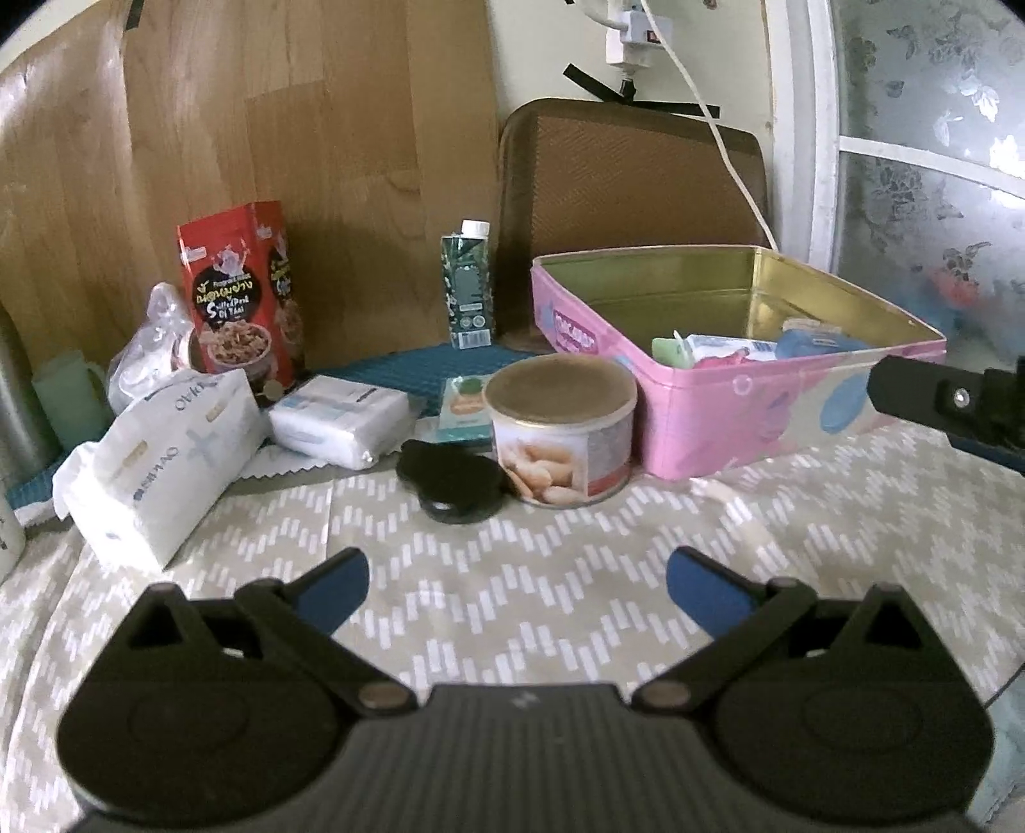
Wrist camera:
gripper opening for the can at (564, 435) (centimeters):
7.3
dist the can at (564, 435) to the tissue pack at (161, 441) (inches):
9.6
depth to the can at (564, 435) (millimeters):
226
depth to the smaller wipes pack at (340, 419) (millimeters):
283
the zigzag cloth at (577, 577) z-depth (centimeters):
20.9
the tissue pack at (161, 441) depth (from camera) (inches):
9.2
